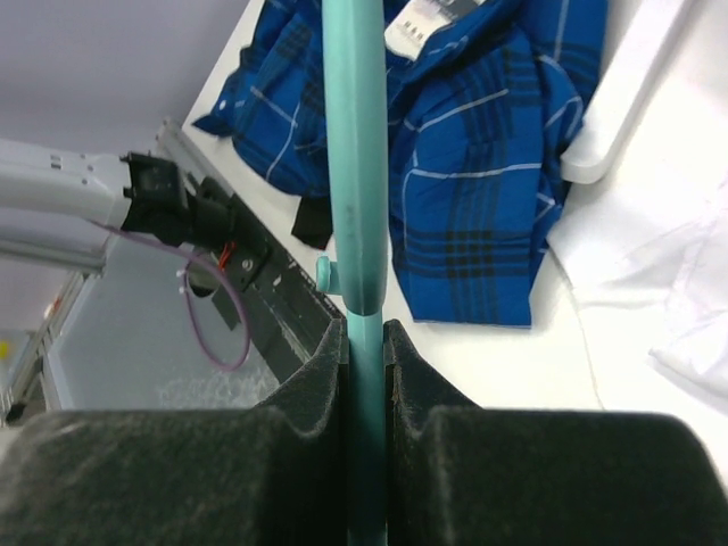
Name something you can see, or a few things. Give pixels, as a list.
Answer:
- hanger [355, 149]

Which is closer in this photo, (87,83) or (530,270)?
(530,270)

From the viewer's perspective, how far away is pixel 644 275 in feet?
1.018

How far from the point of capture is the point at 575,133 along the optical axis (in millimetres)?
333

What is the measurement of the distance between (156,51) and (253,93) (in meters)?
0.341

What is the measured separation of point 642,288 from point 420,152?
0.604ft

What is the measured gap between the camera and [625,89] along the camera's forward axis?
32.7 cm

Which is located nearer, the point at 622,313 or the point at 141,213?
the point at 622,313

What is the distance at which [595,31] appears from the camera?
335 millimetres

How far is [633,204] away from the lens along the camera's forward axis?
1.062ft

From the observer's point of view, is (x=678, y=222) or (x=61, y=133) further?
(x=61, y=133)

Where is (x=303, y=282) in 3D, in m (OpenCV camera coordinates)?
(-0.078, 0.004, 0.512)

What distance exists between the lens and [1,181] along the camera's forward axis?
1.294ft

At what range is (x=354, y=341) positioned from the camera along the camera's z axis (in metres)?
0.113

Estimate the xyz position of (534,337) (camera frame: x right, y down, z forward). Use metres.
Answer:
(0.129, 0.046, 0.353)

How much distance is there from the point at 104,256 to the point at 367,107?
0.878 m

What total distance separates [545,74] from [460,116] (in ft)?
0.226

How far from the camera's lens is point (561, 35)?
33.5cm
